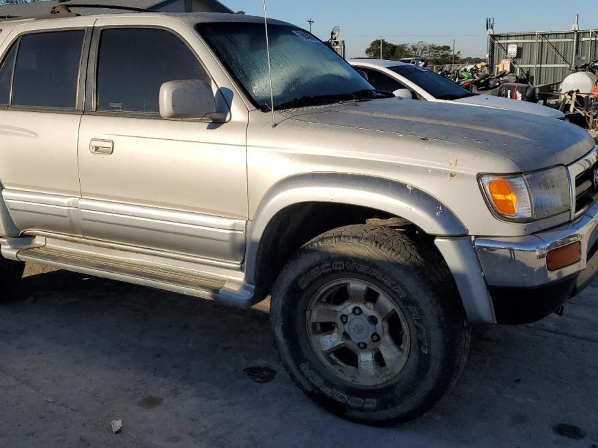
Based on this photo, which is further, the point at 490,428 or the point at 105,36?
the point at 105,36

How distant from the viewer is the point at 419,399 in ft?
9.93

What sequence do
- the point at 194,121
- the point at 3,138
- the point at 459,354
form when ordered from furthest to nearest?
1. the point at 3,138
2. the point at 194,121
3. the point at 459,354

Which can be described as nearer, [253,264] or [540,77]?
[253,264]

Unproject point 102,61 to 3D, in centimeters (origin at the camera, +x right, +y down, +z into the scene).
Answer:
(-122, -101, 392)

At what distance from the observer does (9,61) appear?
14.1 ft

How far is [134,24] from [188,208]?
124cm

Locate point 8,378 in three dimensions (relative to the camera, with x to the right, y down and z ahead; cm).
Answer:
(-162, 87, 355)

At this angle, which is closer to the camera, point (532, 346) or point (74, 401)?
point (74, 401)

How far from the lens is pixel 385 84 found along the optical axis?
8630mm

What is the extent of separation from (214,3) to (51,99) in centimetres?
2690

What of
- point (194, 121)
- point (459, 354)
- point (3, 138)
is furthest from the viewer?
point (3, 138)

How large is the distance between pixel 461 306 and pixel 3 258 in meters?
3.14

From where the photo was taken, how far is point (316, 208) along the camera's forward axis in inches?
134

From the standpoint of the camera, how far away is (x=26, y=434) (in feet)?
9.91

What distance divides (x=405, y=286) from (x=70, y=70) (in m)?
2.56

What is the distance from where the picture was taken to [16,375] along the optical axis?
359cm

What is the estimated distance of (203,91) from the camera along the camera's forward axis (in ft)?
11.1

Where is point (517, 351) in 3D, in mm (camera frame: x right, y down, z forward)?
(1286, 753, 4015)

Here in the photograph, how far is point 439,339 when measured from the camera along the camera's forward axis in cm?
293

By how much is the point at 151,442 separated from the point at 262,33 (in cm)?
250

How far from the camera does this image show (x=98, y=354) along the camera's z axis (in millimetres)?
3894

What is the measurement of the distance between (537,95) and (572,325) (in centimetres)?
1055
